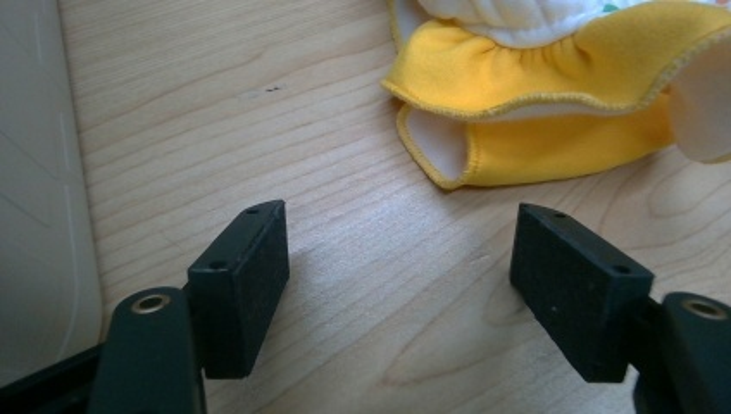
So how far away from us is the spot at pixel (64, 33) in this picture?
6.1 inches.

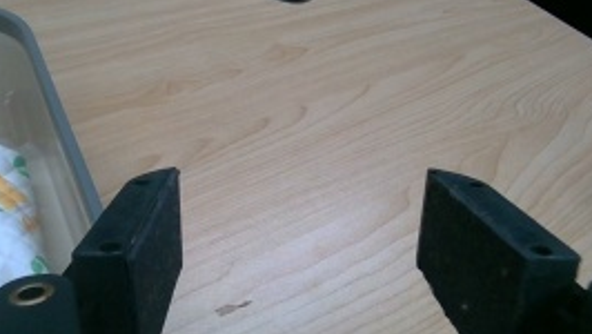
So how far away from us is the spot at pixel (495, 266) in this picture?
3.1 inches.

